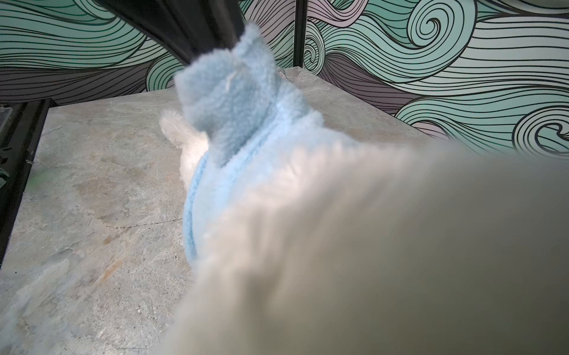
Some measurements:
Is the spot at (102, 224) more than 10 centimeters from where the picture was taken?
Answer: yes
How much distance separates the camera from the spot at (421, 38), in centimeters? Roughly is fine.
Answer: That's 46 centimeters.
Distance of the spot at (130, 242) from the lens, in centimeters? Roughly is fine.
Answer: That's 25 centimeters.
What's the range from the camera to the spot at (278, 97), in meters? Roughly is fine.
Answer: Around 0.07 meters.
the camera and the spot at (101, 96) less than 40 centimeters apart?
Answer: no
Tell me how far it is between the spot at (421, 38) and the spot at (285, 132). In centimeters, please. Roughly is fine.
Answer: That's roughly 57 centimeters.
